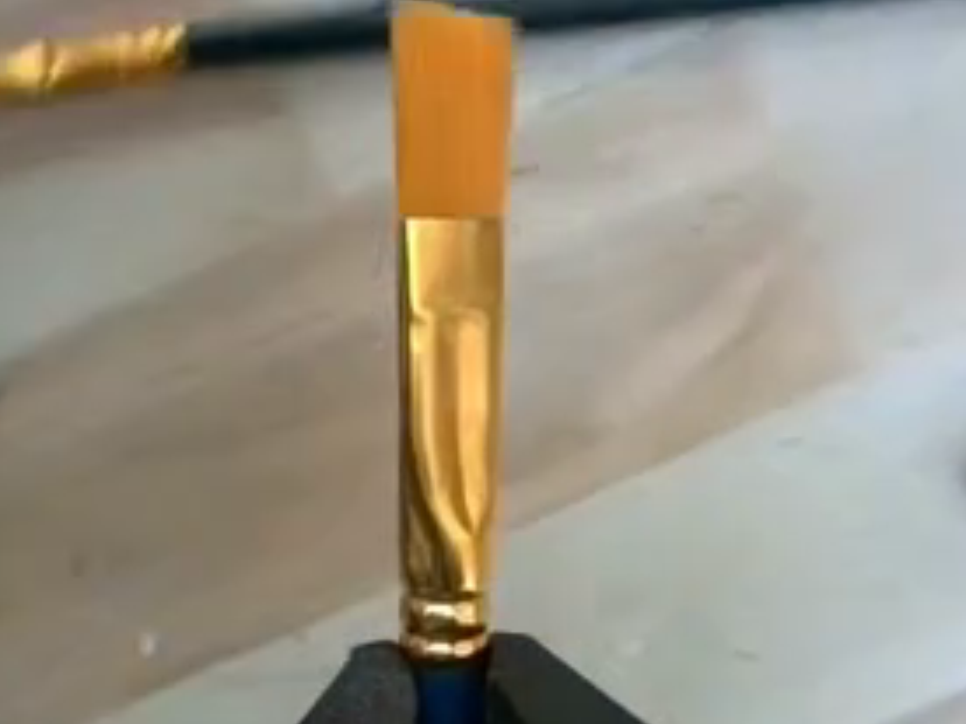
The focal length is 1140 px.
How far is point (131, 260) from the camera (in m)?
0.12
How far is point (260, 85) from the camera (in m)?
0.12
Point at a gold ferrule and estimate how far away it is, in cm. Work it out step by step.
Location: (449, 246)
Endpoints: (451, 218), (451, 655)
Size in the image = 655 - 218 = 437 px
True size ~ 3.6 cm
Depth = focal length * true size / size in the image = 1140 * 3.6 / 437 = 9.4 cm
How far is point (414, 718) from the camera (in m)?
0.09
